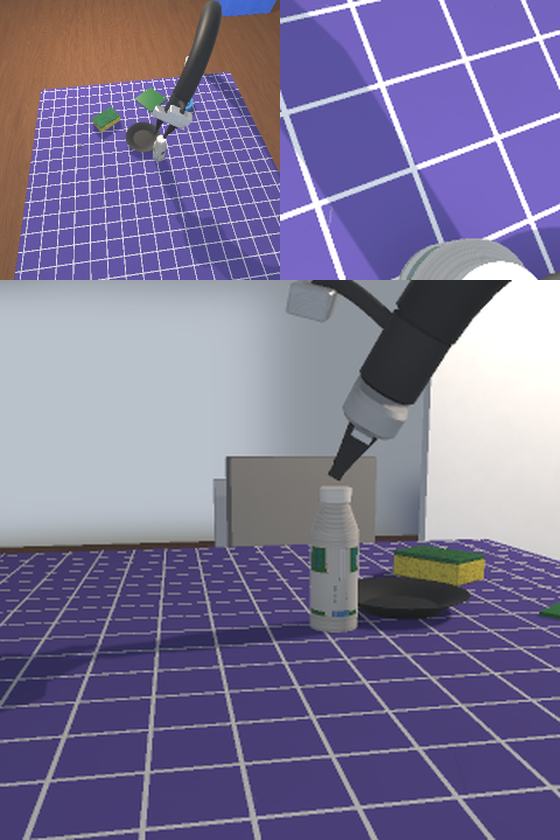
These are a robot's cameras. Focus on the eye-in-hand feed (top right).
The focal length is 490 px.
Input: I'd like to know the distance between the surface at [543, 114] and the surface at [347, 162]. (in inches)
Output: Approximately 4.6 in.
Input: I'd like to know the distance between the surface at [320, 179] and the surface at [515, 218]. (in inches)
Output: Approximately 4.2 in.
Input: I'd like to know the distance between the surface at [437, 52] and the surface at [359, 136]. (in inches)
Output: Approximately 2.7 in.
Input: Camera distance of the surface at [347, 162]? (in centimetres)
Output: Depth: 28.3 cm.
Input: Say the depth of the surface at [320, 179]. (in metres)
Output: I'd estimate 0.280 m.
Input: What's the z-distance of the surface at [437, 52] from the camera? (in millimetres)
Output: 301 mm, roughly.
